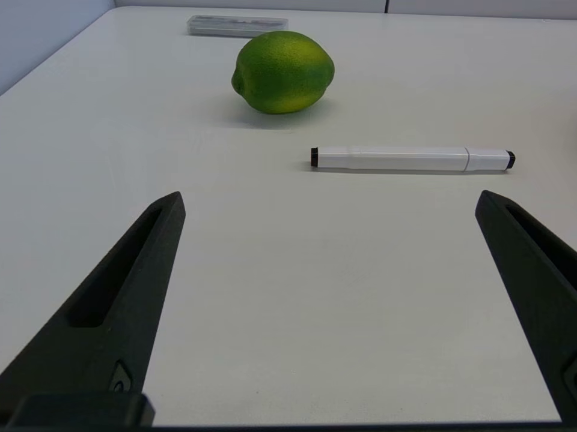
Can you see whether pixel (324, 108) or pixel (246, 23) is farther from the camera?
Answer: pixel (246, 23)
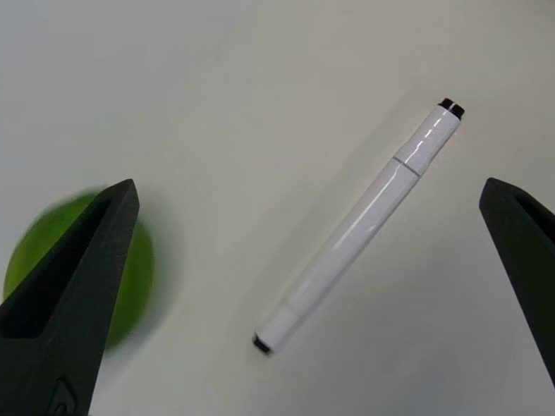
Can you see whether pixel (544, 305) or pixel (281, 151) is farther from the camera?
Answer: pixel (281, 151)
